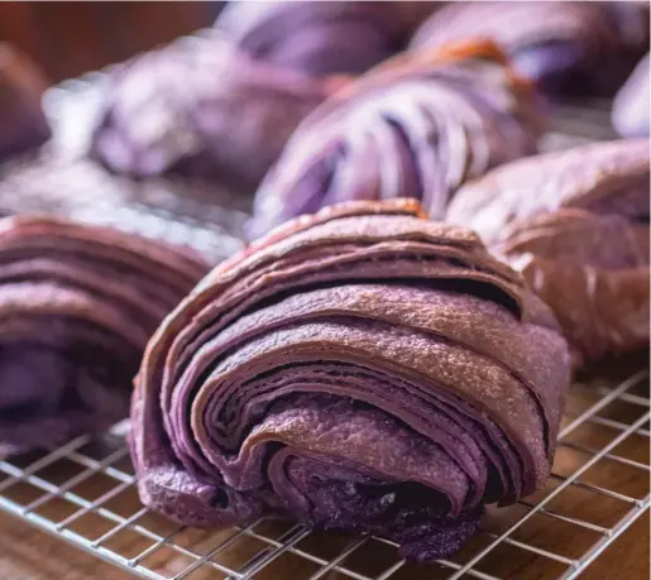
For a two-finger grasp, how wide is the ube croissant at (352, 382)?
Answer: 100 millimeters, roughly.
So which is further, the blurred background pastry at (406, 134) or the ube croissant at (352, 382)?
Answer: That would be the blurred background pastry.
